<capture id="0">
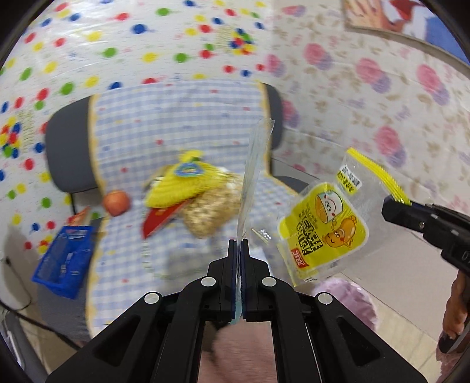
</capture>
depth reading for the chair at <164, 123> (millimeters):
448
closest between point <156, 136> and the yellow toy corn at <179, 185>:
yellow toy corn at <179, 185>
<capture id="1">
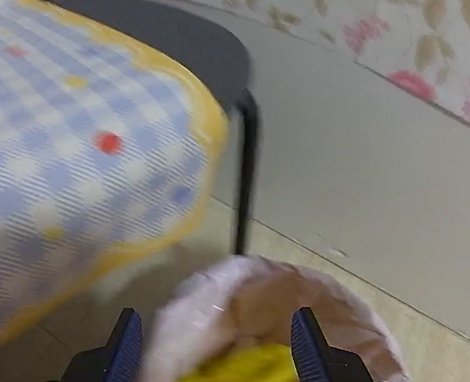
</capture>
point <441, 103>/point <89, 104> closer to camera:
point <89, 104>
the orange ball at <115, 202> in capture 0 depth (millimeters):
417
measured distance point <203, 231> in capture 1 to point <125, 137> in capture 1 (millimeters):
582
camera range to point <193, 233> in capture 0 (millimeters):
348
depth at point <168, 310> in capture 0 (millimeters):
62
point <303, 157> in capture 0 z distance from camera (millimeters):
806
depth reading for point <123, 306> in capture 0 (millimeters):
217
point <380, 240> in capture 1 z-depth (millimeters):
689
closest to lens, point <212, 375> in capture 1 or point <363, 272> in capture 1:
point <212, 375> in capture 1
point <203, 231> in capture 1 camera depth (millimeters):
795
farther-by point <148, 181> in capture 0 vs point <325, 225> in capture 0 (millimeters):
329
